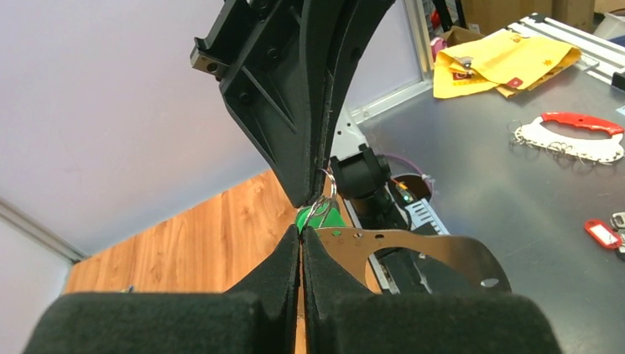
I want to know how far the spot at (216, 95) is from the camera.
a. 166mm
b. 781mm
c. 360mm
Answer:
b. 781mm
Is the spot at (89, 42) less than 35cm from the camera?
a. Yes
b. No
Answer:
b. No
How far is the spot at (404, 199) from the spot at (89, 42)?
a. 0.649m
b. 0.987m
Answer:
a. 0.649m
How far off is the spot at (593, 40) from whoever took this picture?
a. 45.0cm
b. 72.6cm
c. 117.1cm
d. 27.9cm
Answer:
b. 72.6cm
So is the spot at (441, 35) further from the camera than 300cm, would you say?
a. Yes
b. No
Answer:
b. No
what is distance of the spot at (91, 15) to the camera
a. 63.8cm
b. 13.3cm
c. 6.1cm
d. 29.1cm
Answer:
a. 63.8cm
